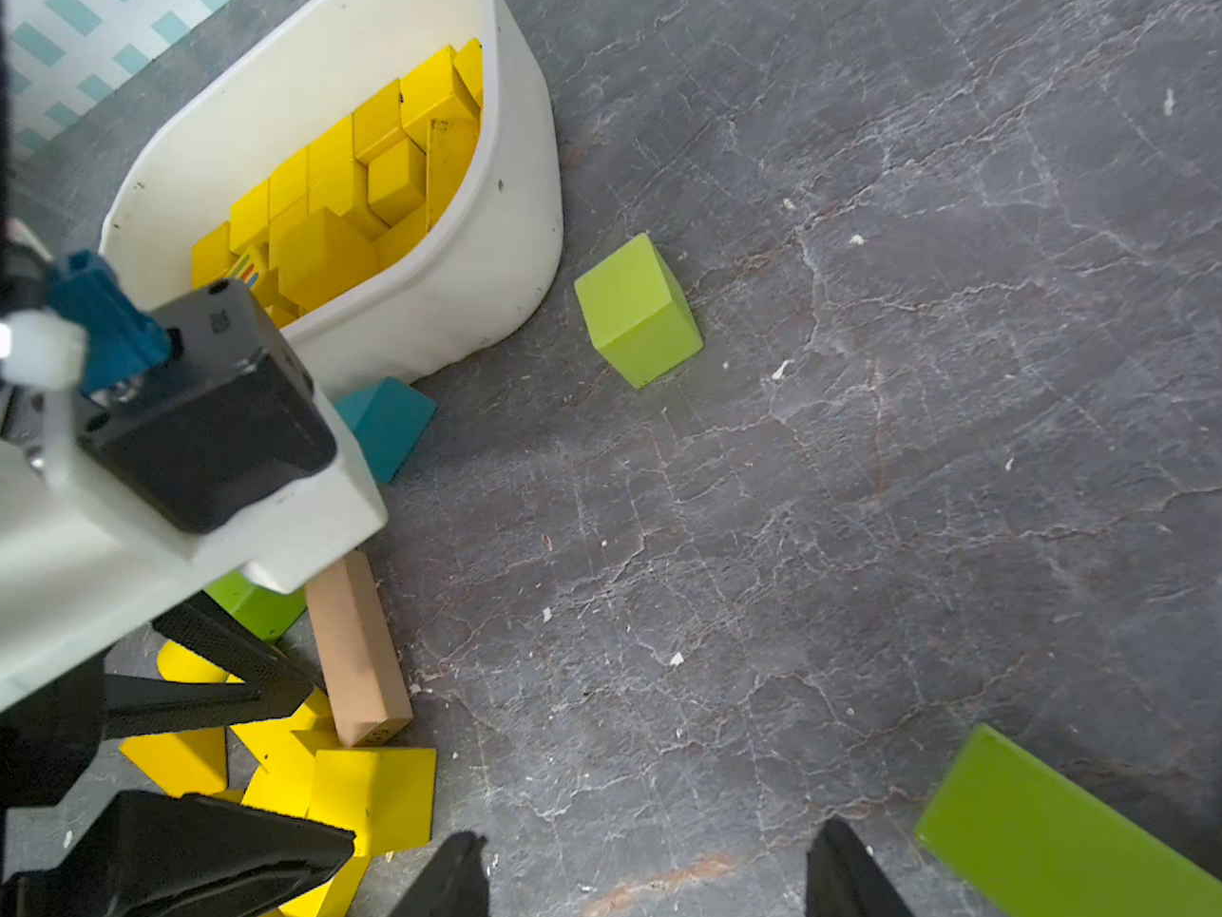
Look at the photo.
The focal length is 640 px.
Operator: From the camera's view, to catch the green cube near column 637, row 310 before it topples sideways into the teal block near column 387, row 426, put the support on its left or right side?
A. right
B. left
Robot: B
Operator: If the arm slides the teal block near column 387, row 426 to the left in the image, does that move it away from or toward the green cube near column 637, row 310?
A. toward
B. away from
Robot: B
